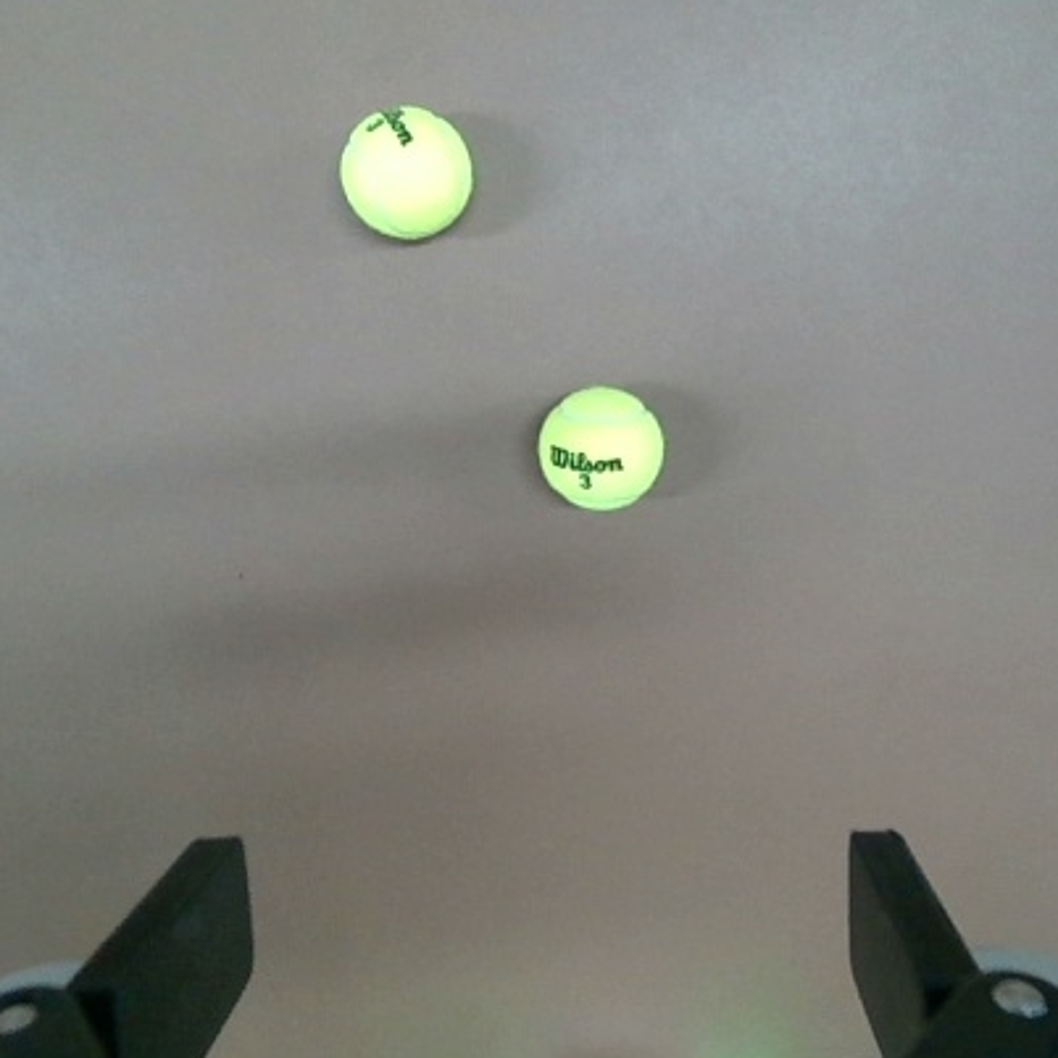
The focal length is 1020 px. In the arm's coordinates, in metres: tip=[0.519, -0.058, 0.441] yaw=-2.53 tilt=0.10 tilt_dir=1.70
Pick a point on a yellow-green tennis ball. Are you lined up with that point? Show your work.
Yellow-green tennis ball: pixel (601, 438)
Going straight down, the gripper lands at: (621, 446)
Gap right in the image ~ -0.011 m
Gap up in the image ~ 0.005 m
Image right, in the arm's axes = (cos(yaw), sin(yaw)) = (cos(-2.53), sin(-2.53)) = (-0.819, -0.574)
Image up, in the arm's axes = (-sin(yaw), cos(yaw)) = (0.574, -0.819)
Move = gap right * image right + gap up * image up = -0.011 * (-0.819, -0.574) + 0.005 * (0.574, -0.819) = (0.012, 0.002) m
New position = tip + move = (0.519, -0.058) + (0.012, 0.002) = (0.531, -0.056) m
Distance to move = sqrt(0.012**2 + 0.002**2) = 0.012 m
Lined up (within 0.02 m)? 0.012 < 0.02, so yes
